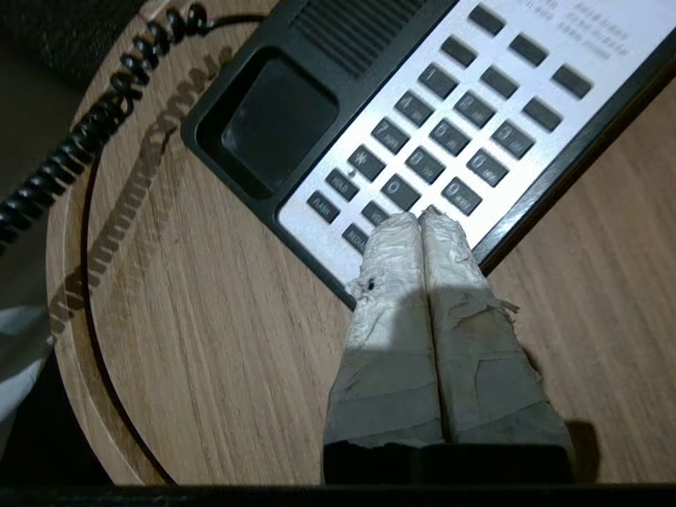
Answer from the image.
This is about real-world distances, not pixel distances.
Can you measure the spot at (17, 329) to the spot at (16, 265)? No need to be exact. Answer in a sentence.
I get 78 millimetres.

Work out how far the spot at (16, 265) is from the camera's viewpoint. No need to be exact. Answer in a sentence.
Its depth is about 478 millimetres.

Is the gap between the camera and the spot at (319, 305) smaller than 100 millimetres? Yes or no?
No.

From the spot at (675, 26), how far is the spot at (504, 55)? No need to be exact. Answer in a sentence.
It comes to 64 millimetres.

